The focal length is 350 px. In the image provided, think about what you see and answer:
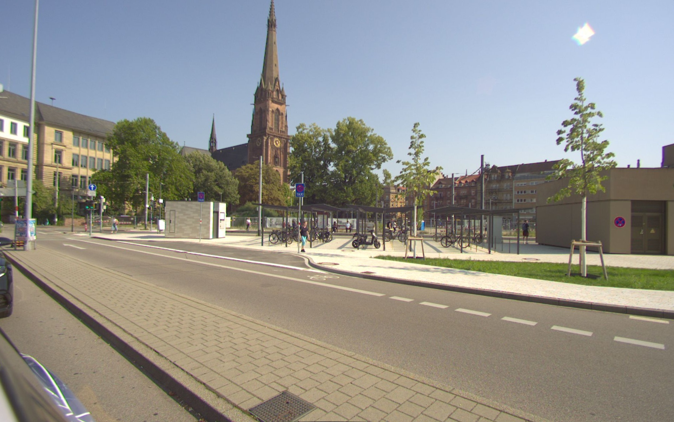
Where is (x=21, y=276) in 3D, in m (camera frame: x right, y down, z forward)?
(-7.85, 1.64, 8.86)

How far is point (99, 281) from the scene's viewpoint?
24.6ft

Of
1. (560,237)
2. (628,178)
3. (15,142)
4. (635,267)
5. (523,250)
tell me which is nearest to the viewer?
(635,267)

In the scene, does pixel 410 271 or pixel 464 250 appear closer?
pixel 410 271

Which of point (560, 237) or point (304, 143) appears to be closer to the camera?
point (560, 237)

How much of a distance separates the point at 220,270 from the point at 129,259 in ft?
15.4

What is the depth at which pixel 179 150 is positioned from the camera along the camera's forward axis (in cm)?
7210

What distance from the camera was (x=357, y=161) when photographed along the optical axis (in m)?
63.2

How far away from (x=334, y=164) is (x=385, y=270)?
65.0 metres

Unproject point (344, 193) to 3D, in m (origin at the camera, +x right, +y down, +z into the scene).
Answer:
(2.38, -2.91, 64.28)

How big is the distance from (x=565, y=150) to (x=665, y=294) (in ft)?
16.8

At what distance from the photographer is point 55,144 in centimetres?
7030

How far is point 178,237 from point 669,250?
30666mm

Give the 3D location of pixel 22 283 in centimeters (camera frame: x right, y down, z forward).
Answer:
(-690, 160, 781)

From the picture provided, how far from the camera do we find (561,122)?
11.1 meters

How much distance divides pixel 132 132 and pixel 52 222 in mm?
20314

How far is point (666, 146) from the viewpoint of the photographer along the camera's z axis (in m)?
26.3

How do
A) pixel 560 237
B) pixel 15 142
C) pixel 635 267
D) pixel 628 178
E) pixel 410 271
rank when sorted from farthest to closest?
pixel 15 142 > pixel 560 237 > pixel 628 178 > pixel 635 267 > pixel 410 271

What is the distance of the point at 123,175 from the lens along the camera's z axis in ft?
228

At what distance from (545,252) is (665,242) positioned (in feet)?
18.6

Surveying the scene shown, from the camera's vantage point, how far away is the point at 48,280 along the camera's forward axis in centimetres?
761

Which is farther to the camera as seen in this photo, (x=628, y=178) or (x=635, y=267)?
(x=628, y=178)

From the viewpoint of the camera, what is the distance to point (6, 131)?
63424 millimetres
